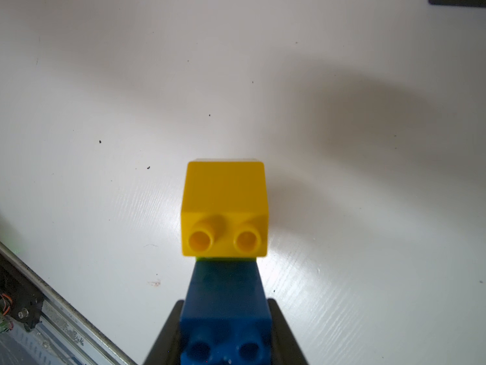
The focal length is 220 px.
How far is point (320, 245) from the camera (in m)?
0.186
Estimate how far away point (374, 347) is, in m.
0.184
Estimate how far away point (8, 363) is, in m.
0.378
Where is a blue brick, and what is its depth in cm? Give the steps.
Position in the image: (225, 321)
Edges: (180, 324), (271, 324)
Size in pixels = 271 − 180 = 91 px
Real size ≈ 2.8 cm
Depth = focal length × real size / size in pixels = 220 × 2.8 / 91 = 6.8 cm
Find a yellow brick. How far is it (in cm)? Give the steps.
Position in the image: (225, 199)
Edges: (181, 208), (268, 209)
Size in pixels = √((268 − 181)² + (209 − 208)²) = 87 px
Real size ≈ 3.3 cm
Depth = focal length × real size / size in pixels = 220 × 3.3 / 87 = 8.3 cm
